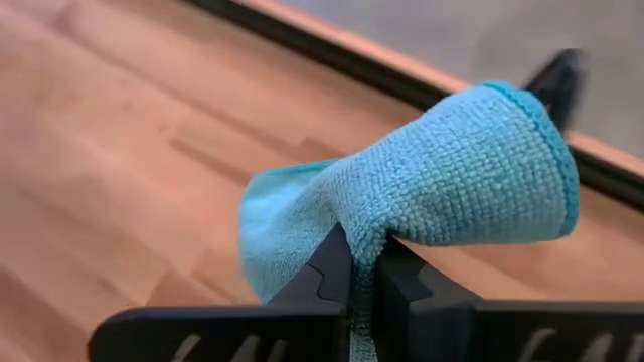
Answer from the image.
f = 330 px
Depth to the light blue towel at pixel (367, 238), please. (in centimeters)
8.7 centimeters.
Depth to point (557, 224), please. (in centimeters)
9.0 centimeters.
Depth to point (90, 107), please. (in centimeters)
34.0 centimeters.
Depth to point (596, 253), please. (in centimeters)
26.4 centimeters.
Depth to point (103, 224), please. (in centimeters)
31.0 centimeters.
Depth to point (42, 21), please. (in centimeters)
37.0 centimeters.
